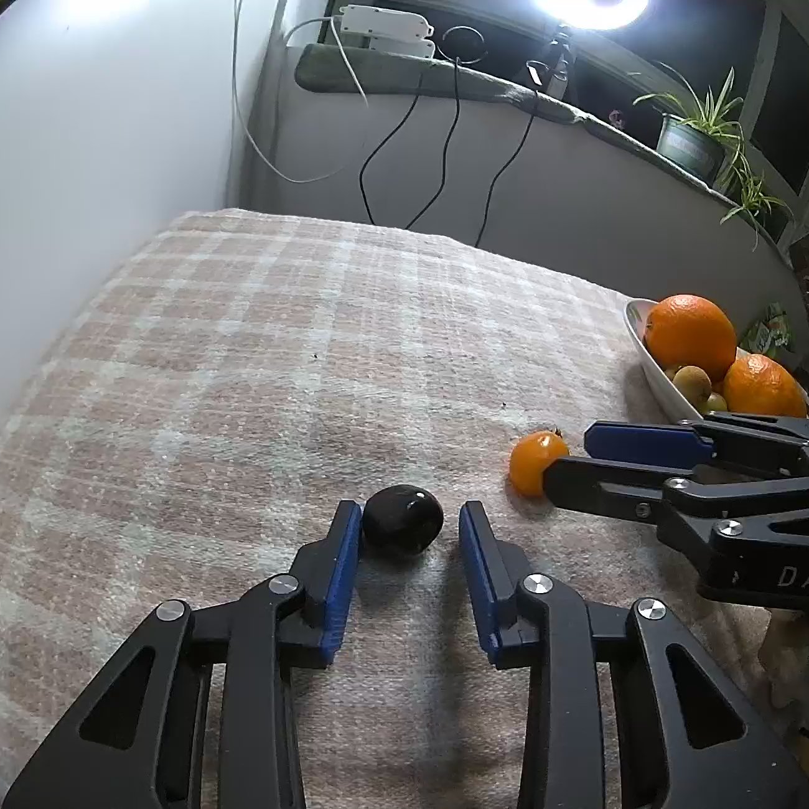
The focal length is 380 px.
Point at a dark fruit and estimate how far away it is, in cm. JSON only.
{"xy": [402, 518], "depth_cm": 11.2}
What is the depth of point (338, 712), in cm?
7.9
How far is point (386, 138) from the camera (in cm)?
43.9
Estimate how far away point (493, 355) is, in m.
0.21
